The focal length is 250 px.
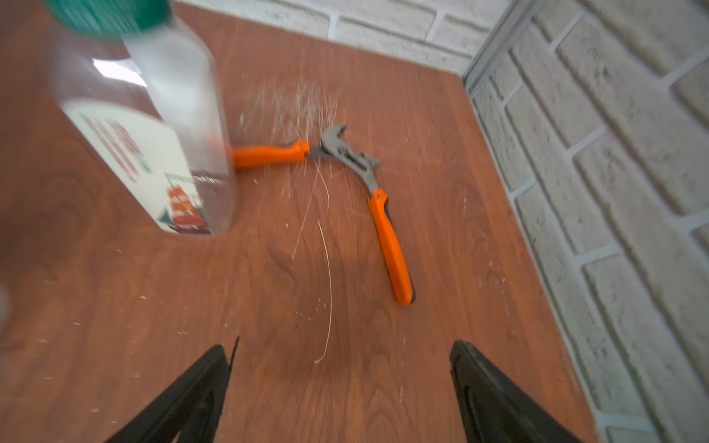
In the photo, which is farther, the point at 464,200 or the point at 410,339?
the point at 464,200

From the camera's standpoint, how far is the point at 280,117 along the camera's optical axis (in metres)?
0.307

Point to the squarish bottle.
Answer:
(160, 153)

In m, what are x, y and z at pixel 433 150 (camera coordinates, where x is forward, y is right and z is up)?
(0.369, 0.136, 0.093)

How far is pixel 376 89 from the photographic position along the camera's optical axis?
15.67 inches

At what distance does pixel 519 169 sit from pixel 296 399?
38.5cm

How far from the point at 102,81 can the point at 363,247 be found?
0.688 feet

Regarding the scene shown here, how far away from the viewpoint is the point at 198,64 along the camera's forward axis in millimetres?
130

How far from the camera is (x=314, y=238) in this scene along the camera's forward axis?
24.3 centimetres

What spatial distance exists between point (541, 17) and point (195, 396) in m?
0.555

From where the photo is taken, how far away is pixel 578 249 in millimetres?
275

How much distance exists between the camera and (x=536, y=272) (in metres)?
0.314

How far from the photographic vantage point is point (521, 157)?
1.167ft

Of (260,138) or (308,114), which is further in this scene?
(308,114)

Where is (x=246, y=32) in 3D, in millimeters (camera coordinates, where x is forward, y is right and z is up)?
(379, -145, 264)

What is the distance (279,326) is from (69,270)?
0.510 ft

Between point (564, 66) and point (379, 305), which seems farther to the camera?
point (564, 66)

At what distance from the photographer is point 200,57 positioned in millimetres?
132
